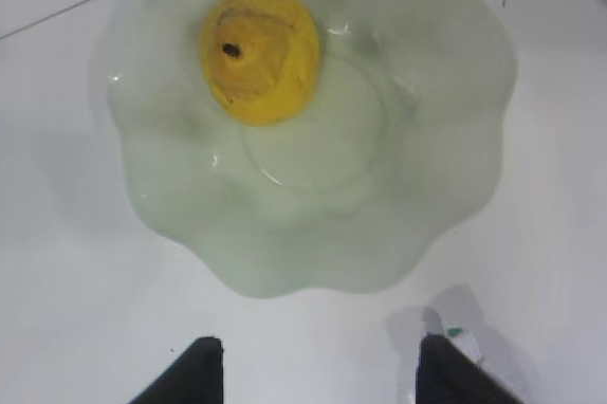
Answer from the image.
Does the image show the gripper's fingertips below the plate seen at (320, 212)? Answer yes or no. yes
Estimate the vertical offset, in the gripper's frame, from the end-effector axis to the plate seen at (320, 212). down 31 mm
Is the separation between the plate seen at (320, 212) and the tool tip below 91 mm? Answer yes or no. no
